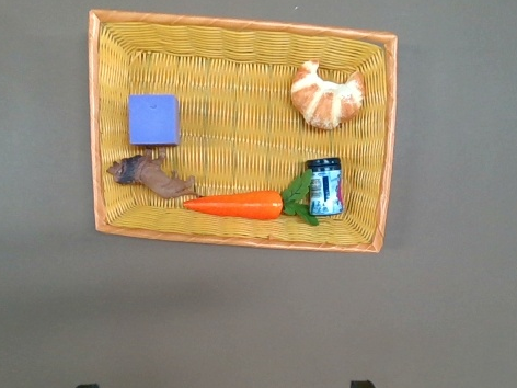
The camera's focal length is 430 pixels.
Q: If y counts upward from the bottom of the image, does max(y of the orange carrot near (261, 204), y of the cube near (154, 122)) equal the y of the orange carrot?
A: no
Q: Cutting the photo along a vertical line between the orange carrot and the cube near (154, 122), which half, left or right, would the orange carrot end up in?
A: right
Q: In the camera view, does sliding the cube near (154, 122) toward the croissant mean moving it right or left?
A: right
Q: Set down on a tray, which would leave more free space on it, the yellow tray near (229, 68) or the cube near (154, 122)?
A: the cube
